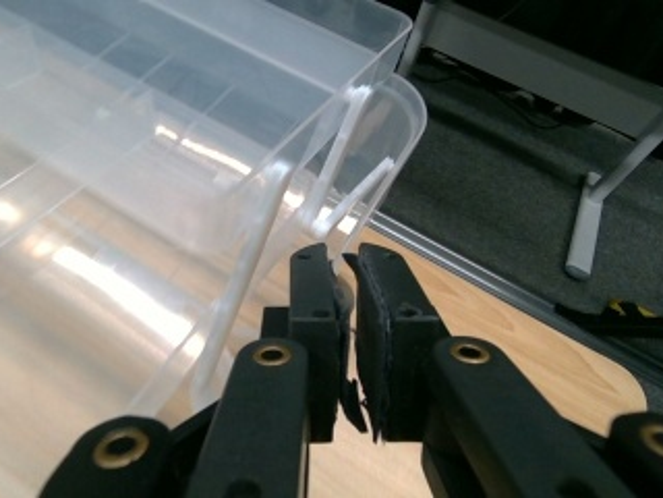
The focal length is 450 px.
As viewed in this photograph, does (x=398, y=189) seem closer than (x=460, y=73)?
Yes

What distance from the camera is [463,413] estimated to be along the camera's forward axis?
0.06 metres

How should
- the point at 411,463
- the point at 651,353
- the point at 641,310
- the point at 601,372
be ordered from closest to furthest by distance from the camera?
the point at 411,463
the point at 601,372
the point at 651,353
the point at 641,310

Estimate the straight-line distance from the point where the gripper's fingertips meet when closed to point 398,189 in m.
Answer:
1.32

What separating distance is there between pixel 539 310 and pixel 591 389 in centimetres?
96.0

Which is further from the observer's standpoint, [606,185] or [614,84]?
[606,185]

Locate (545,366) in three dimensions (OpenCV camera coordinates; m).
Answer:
(0.163, 0.089, 0.351)

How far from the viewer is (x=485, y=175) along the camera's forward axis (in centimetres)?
152.8

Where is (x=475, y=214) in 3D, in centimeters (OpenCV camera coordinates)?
(43.9, -10.5, 140.6)

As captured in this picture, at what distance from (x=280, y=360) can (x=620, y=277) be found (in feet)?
5.14

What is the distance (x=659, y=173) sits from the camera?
5.729ft

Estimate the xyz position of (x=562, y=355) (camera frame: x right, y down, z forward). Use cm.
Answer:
(18.0, 8.4, 36.1)

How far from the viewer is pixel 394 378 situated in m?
0.08

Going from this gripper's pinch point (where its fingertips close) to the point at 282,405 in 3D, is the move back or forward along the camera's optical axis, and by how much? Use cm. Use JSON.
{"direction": "back", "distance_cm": 5.3}

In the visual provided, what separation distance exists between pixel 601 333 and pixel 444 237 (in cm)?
46.2

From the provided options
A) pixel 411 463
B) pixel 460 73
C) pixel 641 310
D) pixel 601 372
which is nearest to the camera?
pixel 411 463

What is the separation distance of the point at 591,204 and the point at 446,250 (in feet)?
1.86

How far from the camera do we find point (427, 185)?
143.8 cm

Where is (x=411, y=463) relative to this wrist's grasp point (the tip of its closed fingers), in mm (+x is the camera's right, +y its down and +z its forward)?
(47, 126, 171)

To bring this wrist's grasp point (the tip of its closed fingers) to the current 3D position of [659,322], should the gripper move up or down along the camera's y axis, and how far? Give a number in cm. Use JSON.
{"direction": "down", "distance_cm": 16.7}

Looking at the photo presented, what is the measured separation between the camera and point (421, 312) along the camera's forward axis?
81 millimetres

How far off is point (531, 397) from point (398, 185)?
4.522 ft

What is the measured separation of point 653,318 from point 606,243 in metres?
0.38

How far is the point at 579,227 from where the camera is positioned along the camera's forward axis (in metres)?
1.41

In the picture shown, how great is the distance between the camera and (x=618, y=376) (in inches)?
14.20

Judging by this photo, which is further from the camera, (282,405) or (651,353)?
(651,353)

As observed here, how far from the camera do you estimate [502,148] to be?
1637mm
